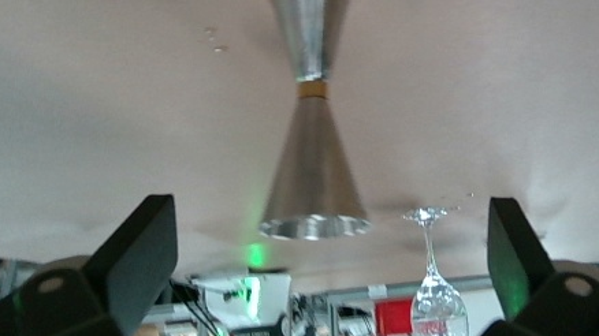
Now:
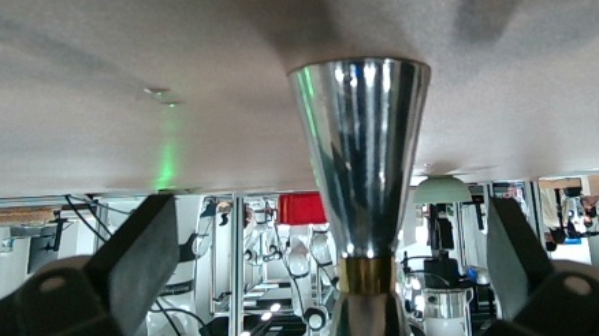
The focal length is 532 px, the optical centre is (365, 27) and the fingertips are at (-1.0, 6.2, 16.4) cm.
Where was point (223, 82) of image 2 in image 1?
[242, 17]
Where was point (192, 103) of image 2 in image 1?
[231, 46]
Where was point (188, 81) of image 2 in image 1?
[222, 12]
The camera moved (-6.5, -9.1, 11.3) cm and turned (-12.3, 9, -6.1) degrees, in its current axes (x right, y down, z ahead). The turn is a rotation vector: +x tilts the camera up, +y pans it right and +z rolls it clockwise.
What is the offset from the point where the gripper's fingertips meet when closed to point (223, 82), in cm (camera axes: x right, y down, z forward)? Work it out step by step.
Same point in image 1: (242, 17)
Lens distortion: small
Corrected for the turn = (242, 17) rotated by (12.3, -9, 6.1) degrees = (153, -122)
Disparity in y = -122 - 82 = -204 px
Pixels from centre = -122 - 27 = -149 px
Depth = (focal length · move down - pixels from centre · move ahead) / disparity = (532 · (-9.1) - (-149) · 11.3) / (-204) = (-4841.2 - (-1683.7)) / (-204) = -3157.5 / (-204) = 15.5 cm
Right of the camera = (x - centre x) · depth / focal length = (223 - 365) · 15.5 / 532 = -4.1 cm
Down from the camera = (y - centre y) · depth / focal length = (82 - 27) · 15.5 / 532 = 1.6 cm
From the fingertips = (right, down, depth) - fingertips = (-4.1, 1.6, 15.5) - (-1.0, 6.2, 16.4) = (-3.1, -4.6, -0.9) cm
Is that point where the fingertips would close? no
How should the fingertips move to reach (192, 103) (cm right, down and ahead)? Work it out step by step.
Same point in image 1: (231, 46)
Lens distortion: small
Corrected for the turn = (231, 46) rotated by (12.3, -9, 6.1) degrees = (139, -92)
Disparity in y = -92 - 103 = -195 px
Pixels from centre = -92 - 27 = -119 px
Depth = (focal length · move down - pixels from centre · move ahead) / disparity = (532 · (-9.1) - (-119) · 11.3) / (-195) = (-4841.2 - (-1344.7)) / (-195) = -3496.5 / (-195) = 17.9 cm
Right of the camera = (x - centre x) · depth / focal length = (192 - 365) · 17.9 / 532 = -5.8 cm
Down from the camera = (y - centre y) · depth / focal length = (103 - 27) · 17.9 / 532 = 2.6 cm
From the fingertips = (right, down, depth) - fingertips = (-5.8, 2.6, 17.9) - (-1.0, 6.2, 16.4) = (-4.8, -3.6, 1.5) cm
Is that point where the fingertips would close? no
